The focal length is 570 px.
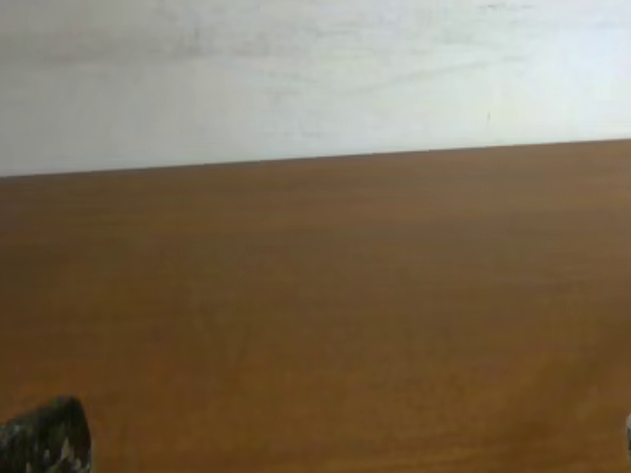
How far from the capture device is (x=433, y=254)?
1.447 feet

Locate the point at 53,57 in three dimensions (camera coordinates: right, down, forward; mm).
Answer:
(-256, -177, 586)

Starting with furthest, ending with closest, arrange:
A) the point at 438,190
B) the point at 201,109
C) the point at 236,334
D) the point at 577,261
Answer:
the point at 201,109 → the point at 438,190 → the point at 577,261 → the point at 236,334

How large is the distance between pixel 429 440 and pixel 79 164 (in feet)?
1.657

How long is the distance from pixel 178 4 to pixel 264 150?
0.164 meters

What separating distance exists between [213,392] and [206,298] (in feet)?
0.317

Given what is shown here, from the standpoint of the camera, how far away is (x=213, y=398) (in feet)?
1.106

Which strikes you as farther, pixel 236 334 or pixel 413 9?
pixel 413 9

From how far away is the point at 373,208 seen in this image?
1.684 feet

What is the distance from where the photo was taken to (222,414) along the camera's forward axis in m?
0.326

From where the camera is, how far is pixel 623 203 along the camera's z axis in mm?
477

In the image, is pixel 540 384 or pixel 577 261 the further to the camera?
pixel 577 261

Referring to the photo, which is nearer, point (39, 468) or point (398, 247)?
point (39, 468)

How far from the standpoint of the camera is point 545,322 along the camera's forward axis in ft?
1.173

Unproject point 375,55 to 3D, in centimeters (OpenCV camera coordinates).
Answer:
(6.0, -18.1, 56.5)

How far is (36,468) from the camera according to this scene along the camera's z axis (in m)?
0.083

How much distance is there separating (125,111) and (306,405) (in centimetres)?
41.1

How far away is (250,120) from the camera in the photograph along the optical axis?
0.608 m

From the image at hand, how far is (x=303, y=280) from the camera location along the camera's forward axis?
42.9 cm

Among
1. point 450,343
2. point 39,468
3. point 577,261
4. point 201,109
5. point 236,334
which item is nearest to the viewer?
point 39,468

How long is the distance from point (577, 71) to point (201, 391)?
475 mm

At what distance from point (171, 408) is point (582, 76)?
0.497 m

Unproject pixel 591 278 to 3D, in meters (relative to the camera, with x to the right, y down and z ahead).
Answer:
(0.198, 0.030, 0.392)
